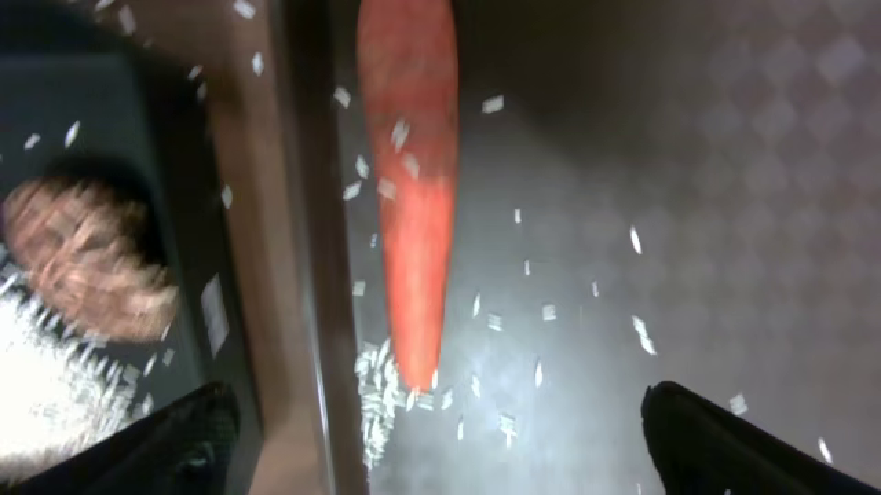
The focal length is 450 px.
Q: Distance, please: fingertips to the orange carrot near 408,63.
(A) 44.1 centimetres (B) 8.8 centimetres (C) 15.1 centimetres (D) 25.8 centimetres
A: B
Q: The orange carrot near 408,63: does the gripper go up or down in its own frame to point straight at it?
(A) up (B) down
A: A
